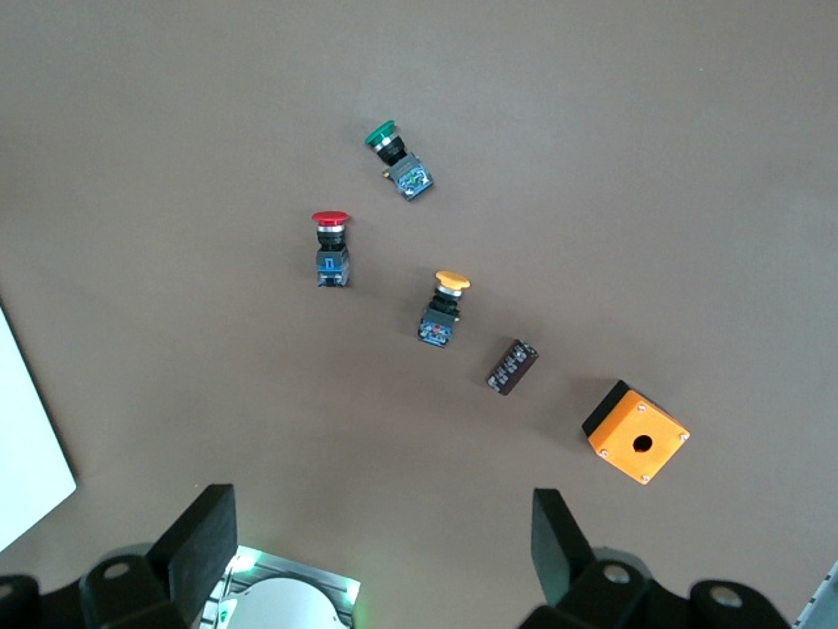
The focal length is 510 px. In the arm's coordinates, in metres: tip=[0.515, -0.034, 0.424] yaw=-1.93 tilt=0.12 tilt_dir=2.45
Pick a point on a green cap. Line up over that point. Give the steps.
Green cap: at (388, 127)
Spot straight below the gripper: (423, 283)
Offset right in the picture: about -0.033 m
Offset up in the picture: about 0.166 m
Picture right, in the arm's axes = (cos(yaw), sin(yaw)) = (cos(-1.93), sin(-1.93)) = (-0.352, -0.936)
Picture up, in the arm's axes = (-sin(yaw), cos(yaw)) = (0.936, -0.352)
Move = offset right * picture right + offset up * picture up = -0.033 * (-0.352, -0.936) + 0.166 * (0.936, -0.352) = (0.167, -0.028) m
Target = tip + move = (0.515, -0.034) + (0.167, -0.028) = (0.682, -0.062) m
Distance to move = sqrt(0.167^2 + (-0.028)^2) = 0.169 m
Lined up before moving (within 0.02 m)? 0.169 >= 0.02, so no
